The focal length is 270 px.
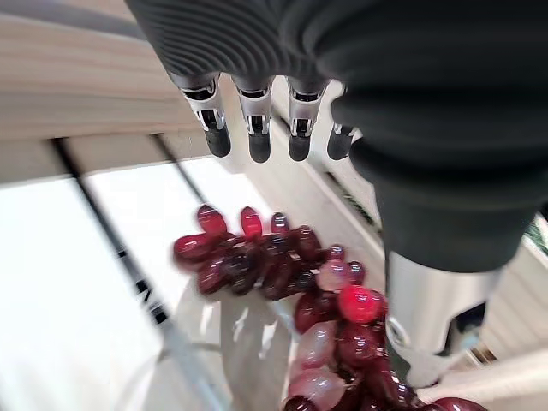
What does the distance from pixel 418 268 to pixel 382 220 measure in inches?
0.52

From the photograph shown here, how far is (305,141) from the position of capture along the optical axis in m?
0.166

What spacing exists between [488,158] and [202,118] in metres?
0.127

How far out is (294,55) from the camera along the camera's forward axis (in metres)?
0.062

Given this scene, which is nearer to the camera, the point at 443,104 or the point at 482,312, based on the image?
the point at 443,104

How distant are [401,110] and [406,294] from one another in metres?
0.044

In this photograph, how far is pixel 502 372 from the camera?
0.592ft

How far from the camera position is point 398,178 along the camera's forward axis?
5.1cm

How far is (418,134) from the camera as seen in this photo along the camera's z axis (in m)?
0.044

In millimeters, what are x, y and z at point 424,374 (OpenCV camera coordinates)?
(43, 45, 78)

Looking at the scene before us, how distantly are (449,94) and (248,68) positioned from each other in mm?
52

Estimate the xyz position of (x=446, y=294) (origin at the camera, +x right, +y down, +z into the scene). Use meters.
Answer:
(0.038, 0.016, 0.060)

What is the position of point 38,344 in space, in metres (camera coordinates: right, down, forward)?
(-0.093, 0.048, 0.104)

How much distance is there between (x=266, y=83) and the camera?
0.411 feet

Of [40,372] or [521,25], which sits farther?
[40,372]

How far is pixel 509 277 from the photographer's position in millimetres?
195

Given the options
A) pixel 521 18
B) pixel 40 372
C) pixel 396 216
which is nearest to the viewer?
pixel 521 18

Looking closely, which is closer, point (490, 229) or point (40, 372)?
point (490, 229)

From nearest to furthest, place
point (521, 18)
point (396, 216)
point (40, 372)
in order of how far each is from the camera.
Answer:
point (521, 18) → point (396, 216) → point (40, 372)

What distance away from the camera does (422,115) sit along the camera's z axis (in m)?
0.042

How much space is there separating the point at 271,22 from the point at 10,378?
0.140 m

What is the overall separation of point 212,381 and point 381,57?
15.0cm

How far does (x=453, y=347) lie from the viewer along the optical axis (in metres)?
0.067
